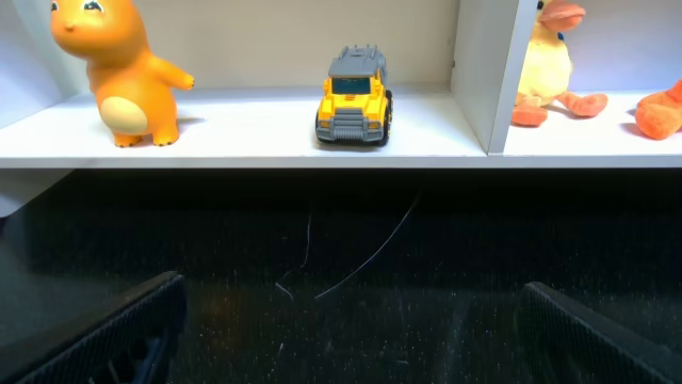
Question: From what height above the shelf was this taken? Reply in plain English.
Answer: The lens's height over the shelf is 14.4 cm.

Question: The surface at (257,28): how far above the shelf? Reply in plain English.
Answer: Measured up from the shelf, the surface at (257,28) is at 7.5 cm.

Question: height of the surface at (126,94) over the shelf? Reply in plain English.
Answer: The surface at (126,94) is 5.6 cm above the shelf.

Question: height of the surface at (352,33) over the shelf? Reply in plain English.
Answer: Measured up from the shelf, the surface at (352,33) is at 6.4 cm.

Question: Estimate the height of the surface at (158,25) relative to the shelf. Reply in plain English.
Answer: Measured up from the shelf, the surface at (158,25) is at 8.5 cm.

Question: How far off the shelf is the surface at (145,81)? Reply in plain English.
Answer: Measured up from the shelf, the surface at (145,81) is at 6.3 cm.

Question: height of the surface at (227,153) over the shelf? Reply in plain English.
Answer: The surface at (227,153) is 0.0 cm above the shelf.

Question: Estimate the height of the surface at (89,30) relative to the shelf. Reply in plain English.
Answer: Relative to the shelf, the height of the surface at (89,30) is 10.9 cm.

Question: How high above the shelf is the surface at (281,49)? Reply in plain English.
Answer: The surface at (281,49) is 4.9 cm above the shelf.

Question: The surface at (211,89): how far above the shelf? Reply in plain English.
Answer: Measured up from the shelf, the surface at (211,89) is at 0.0 cm.

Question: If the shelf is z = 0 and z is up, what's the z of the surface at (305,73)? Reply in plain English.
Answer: The surface at (305,73) is 1.7 cm above the shelf.

